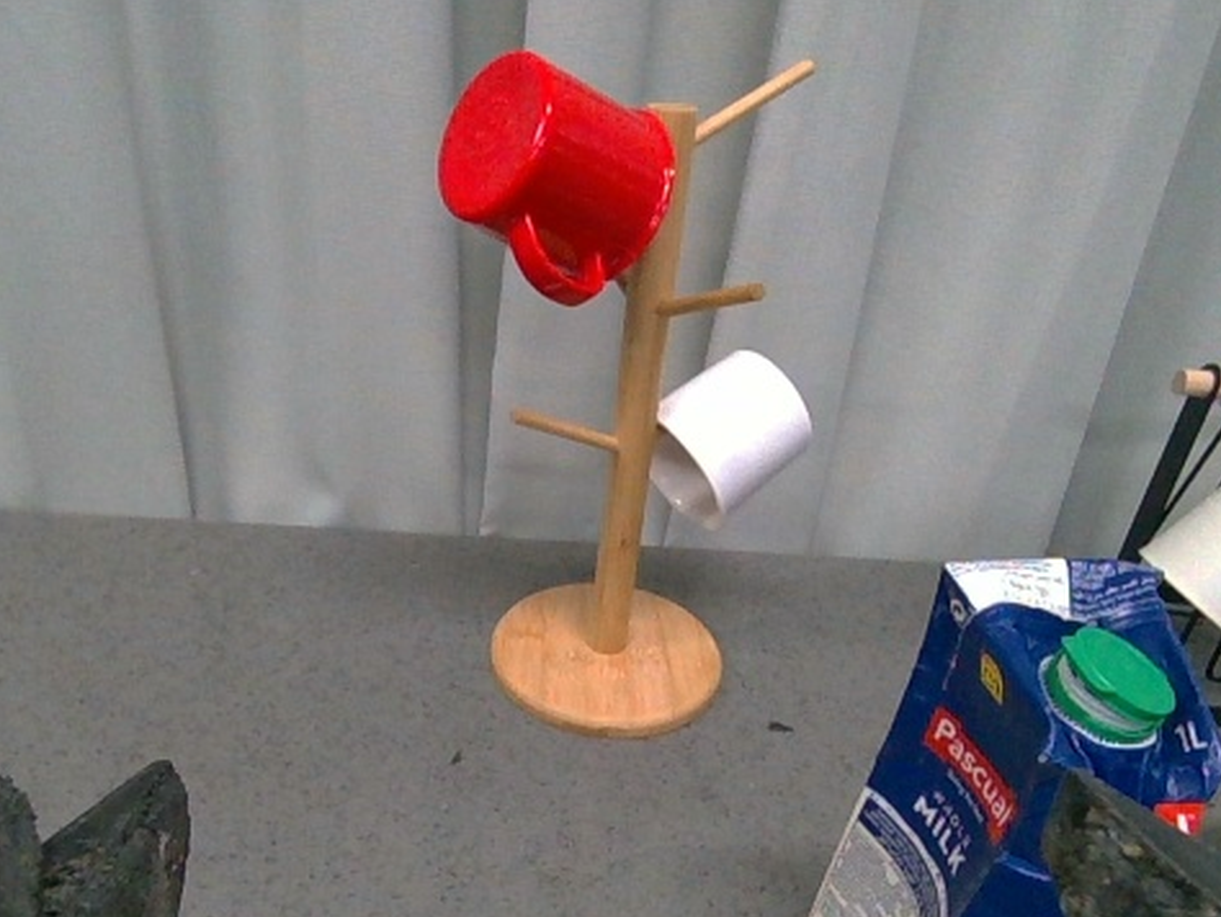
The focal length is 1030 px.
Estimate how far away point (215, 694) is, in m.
0.541
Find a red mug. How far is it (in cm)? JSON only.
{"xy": [562, 171], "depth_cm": 37.7}
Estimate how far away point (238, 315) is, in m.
0.620
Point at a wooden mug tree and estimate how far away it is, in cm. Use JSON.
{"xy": [604, 655], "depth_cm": 57.0}
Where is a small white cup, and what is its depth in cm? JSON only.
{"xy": [735, 423], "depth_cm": 49.7}
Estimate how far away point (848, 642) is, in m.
0.618
